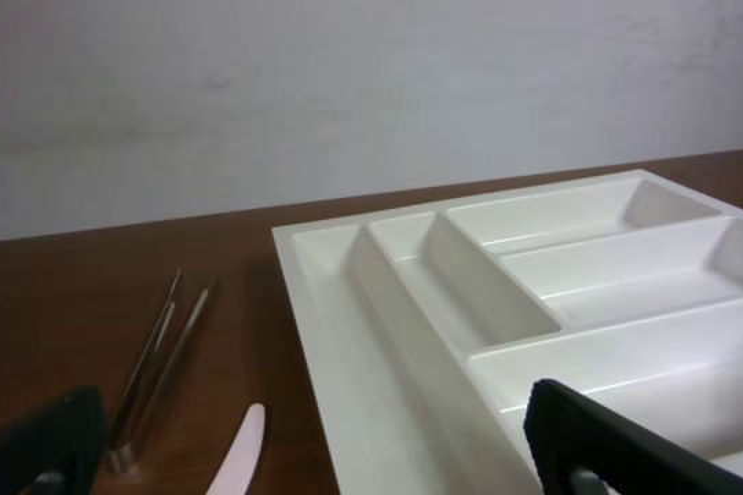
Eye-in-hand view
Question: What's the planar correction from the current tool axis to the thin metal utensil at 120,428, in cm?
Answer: Left: 14.0cm, down: 18.0cm.

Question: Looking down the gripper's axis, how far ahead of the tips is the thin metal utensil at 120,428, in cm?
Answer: 15.4cm.

